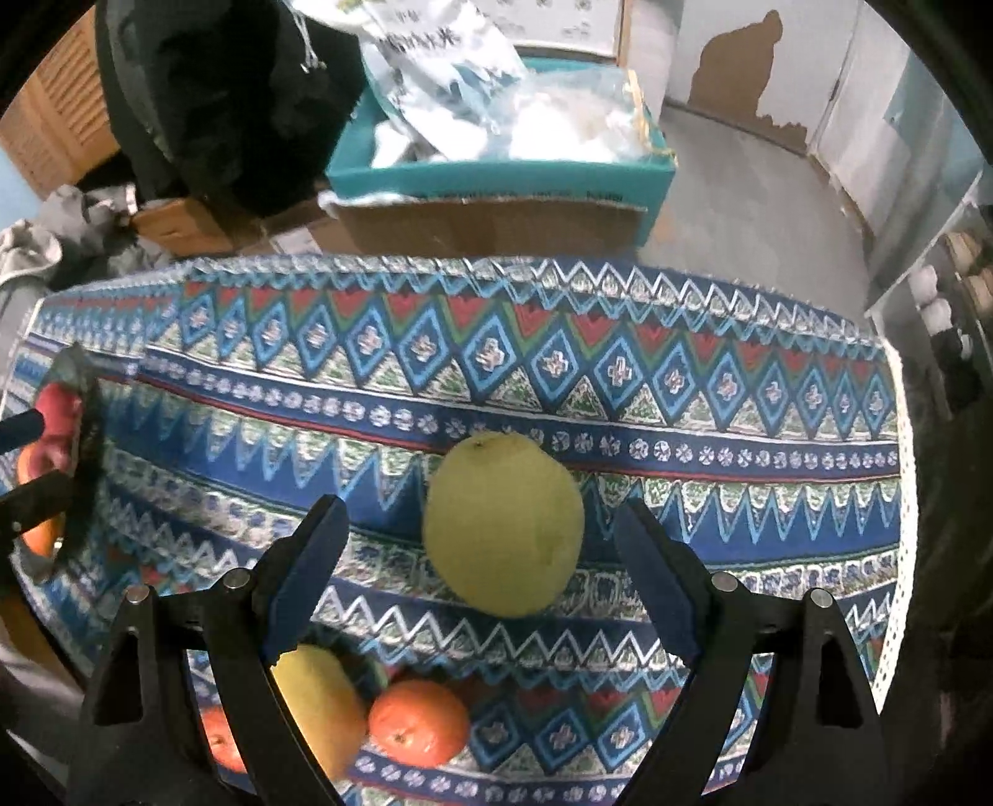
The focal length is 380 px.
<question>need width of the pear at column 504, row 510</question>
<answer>about 62 mm</answer>
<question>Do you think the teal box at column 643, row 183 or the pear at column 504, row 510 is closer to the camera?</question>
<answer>the pear</answer>
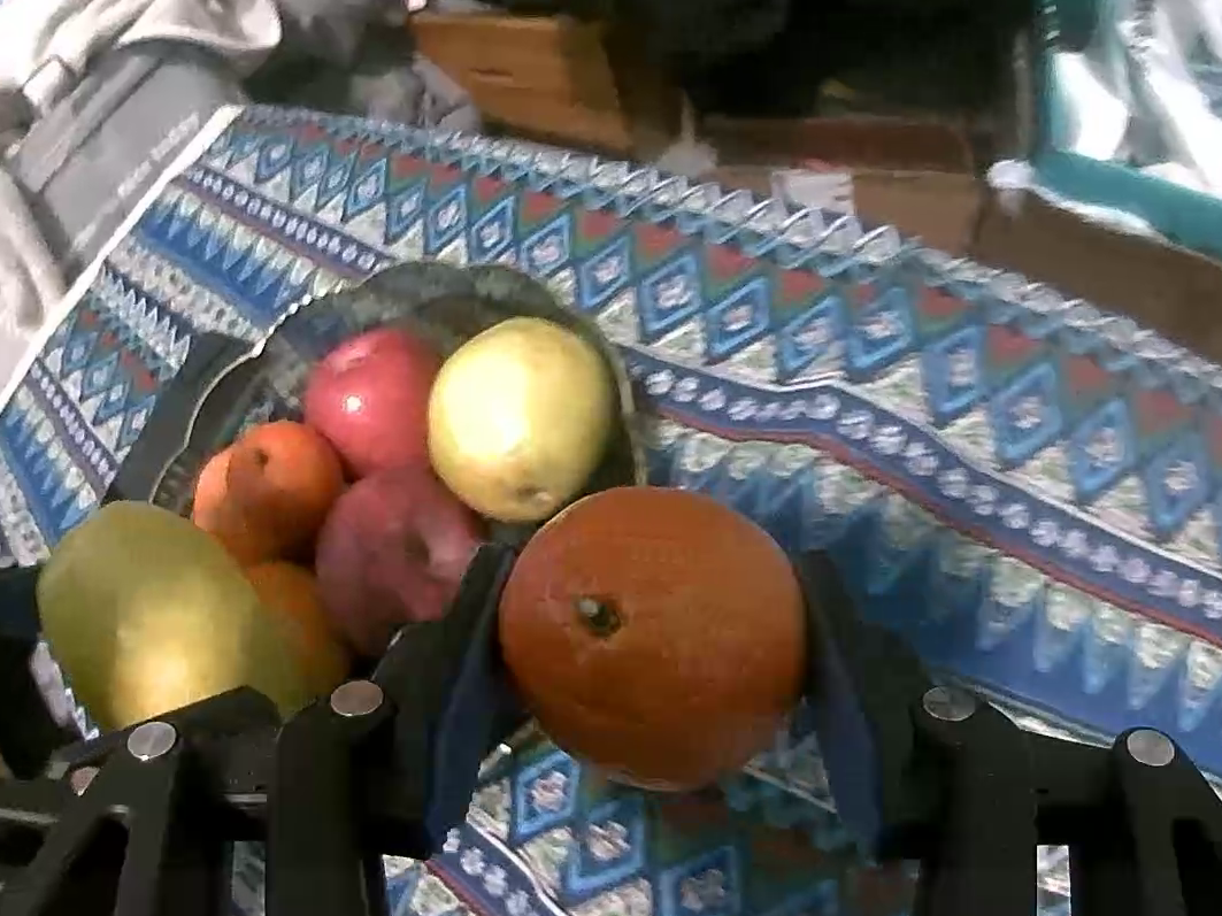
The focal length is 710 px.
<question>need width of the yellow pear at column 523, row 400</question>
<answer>about 64 mm</answer>
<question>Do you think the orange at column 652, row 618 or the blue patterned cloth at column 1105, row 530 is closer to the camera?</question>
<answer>the orange</answer>
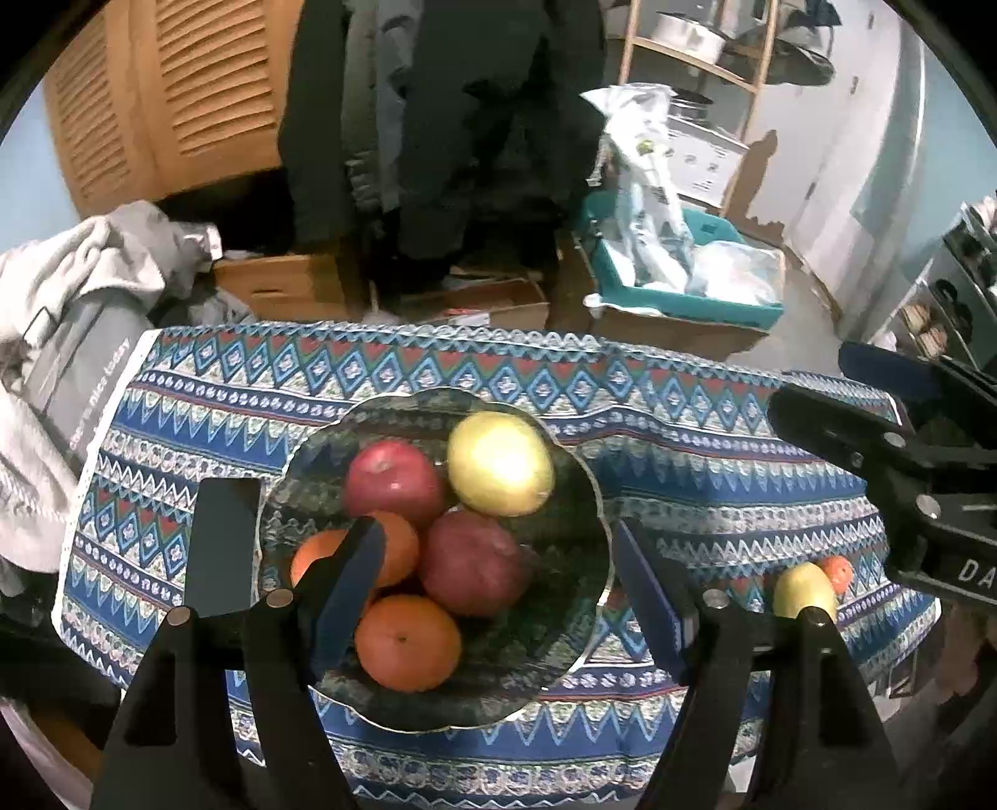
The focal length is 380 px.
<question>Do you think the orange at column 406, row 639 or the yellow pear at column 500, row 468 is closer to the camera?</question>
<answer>the orange</answer>
